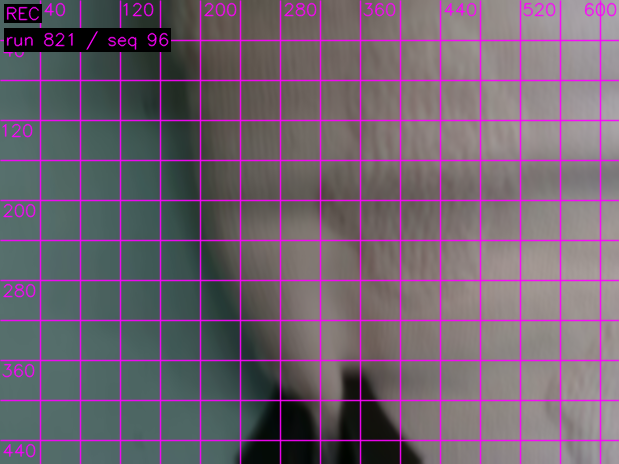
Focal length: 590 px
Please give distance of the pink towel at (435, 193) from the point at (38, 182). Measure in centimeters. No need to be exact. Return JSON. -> {"value_cm": 7}
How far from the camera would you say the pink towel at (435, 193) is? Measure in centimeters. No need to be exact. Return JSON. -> {"value_cm": 10}
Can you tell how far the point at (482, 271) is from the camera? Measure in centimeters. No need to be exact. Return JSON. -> {"value_cm": 10}
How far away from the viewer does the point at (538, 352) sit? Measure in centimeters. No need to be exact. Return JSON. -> {"value_cm": 11}
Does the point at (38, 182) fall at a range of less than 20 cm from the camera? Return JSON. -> {"value": true}
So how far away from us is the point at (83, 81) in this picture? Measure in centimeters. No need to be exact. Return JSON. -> {"value_cm": 10}
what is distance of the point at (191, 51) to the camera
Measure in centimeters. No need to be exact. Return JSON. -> {"value_cm": 10}
